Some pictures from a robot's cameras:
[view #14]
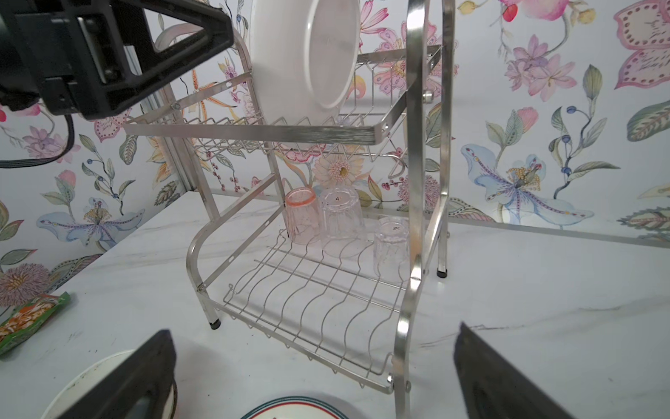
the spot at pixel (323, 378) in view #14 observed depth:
39.7 centimeters
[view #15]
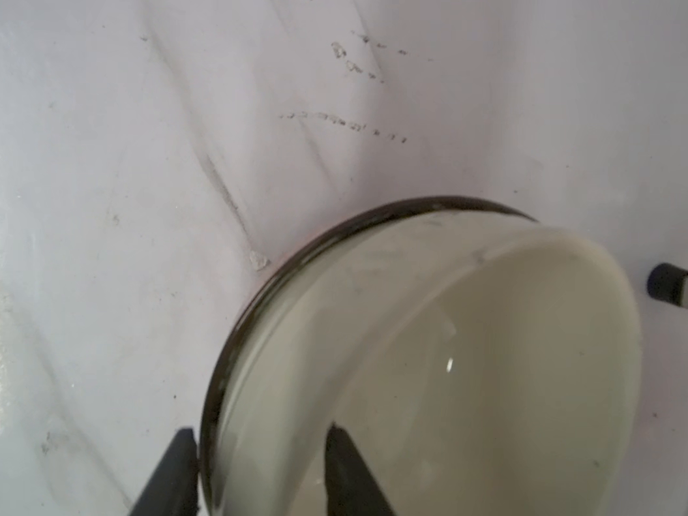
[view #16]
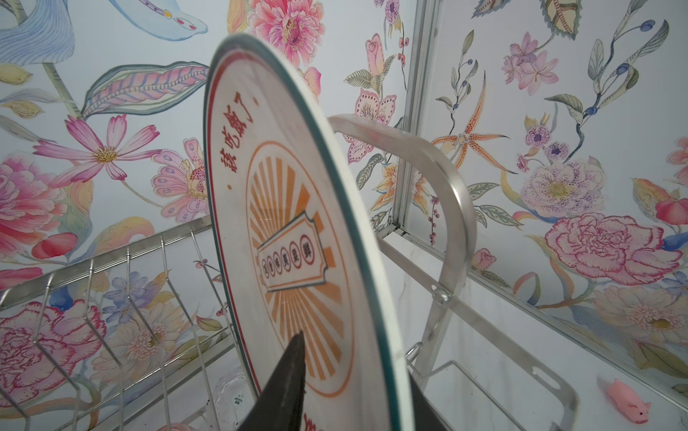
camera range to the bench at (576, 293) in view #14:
45.4 centimeters
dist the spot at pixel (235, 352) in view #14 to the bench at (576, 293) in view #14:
50.3 centimeters
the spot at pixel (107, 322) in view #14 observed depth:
51.0 centimeters
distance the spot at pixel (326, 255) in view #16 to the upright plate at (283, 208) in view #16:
4.2 centimeters
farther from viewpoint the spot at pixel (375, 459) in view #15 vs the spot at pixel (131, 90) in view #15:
The spot at pixel (375, 459) in view #15
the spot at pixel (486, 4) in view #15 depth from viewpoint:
16.5 centimeters
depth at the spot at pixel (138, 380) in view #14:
7.7 centimeters
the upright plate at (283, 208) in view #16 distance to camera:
12.5 centimeters
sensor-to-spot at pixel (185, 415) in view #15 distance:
16.5 centimeters
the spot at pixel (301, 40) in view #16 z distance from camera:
38.9 centimeters
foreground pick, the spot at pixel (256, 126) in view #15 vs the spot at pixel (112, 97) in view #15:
The spot at pixel (112, 97) in view #15
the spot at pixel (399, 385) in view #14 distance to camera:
29.7 centimeters
